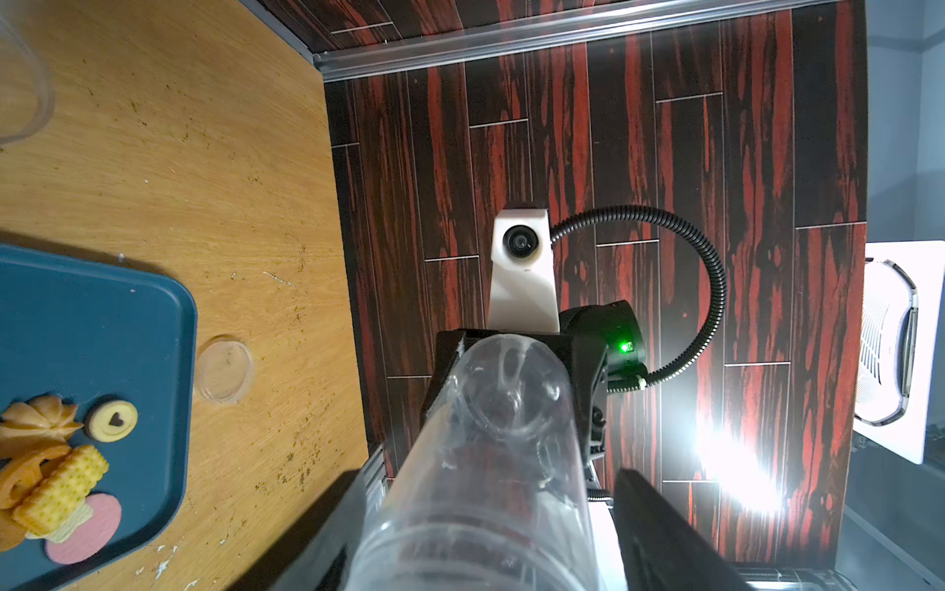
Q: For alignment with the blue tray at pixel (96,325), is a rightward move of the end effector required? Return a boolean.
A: false
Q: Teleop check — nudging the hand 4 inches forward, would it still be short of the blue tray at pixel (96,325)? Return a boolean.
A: true
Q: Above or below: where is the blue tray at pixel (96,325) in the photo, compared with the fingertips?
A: above
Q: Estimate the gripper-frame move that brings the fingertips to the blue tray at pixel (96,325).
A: left 12.4 inches, then down 2.0 inches, then forward 6.6 inches
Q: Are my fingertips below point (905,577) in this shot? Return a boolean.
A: false
